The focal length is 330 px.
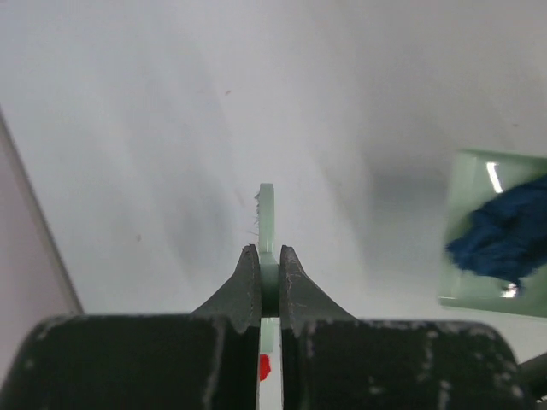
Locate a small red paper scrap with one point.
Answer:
(264, 367)

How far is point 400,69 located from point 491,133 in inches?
5.19

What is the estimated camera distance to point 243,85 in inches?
16.59

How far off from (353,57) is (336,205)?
182mm

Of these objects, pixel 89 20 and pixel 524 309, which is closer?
pixel 524 309

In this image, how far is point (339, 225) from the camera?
15.88 inches

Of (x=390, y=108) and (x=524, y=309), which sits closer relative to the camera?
(x=524, y=309)

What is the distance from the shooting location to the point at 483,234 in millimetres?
296

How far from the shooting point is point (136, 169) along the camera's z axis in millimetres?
427

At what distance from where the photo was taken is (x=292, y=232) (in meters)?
0.407

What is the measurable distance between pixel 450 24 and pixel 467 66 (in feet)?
0.180

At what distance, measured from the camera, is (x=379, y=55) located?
0.409 m

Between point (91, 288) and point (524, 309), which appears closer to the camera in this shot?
point (524, 309)

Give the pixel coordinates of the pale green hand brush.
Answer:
(267, 213)

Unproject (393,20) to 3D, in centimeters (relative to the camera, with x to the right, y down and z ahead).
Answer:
(14.7, -22.6, 41.0)

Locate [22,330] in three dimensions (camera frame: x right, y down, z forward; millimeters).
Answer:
(-289, 146, 388)

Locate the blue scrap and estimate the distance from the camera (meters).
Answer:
(500, 239), 0.293 meters

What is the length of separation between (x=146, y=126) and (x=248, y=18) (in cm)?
18.8

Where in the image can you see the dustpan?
(455,289)

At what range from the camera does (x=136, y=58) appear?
1.424ft

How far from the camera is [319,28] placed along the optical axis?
417 mm
